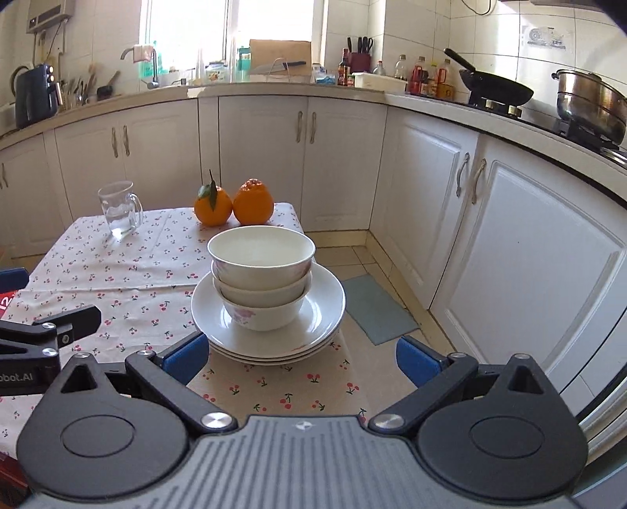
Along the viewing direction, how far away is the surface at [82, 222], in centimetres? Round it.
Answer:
Approximately 57 centimetres.
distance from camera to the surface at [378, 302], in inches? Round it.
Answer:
Estimated at 49 inches.
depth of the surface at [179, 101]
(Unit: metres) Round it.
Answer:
1.01 metres or so.
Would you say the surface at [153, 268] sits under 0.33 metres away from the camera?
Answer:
No.
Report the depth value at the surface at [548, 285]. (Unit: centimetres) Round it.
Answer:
The camera is 52 centimetres from the surface at [548, 285].
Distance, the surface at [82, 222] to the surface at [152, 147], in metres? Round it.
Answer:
It's about 0.69 metres.
